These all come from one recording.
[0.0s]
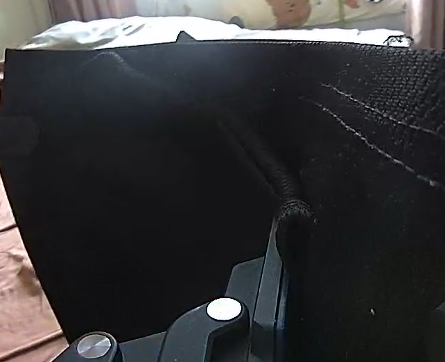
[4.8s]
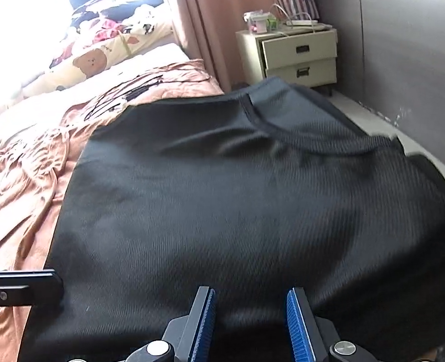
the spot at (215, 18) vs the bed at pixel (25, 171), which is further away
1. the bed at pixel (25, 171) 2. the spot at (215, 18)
2. the spot at (215, 18)
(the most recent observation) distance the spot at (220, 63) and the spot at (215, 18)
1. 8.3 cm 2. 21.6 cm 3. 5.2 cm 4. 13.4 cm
2. 21.6 cm
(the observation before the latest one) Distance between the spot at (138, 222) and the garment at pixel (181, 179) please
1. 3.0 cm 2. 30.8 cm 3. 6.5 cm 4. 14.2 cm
1. 3.0 cm
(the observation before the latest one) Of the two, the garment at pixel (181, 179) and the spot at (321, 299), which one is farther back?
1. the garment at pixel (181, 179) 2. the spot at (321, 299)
1. the garment at pixel (181, 179)
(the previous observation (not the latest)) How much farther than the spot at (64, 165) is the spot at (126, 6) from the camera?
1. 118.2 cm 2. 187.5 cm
2. 187.5 cm
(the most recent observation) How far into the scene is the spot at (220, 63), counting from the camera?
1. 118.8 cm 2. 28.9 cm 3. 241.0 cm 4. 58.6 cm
1. 118.8 cm
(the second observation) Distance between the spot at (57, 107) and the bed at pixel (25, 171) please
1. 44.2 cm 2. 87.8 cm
1. 44.2 cm
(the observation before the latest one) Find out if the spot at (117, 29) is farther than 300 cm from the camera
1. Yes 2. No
2. No
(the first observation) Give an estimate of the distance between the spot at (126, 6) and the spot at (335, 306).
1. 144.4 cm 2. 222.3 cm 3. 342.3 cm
2. 222.3 cm
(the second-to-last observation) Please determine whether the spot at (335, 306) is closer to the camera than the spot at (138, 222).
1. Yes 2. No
1. Yes
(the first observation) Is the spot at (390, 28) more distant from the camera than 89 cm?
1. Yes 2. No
1. Yes
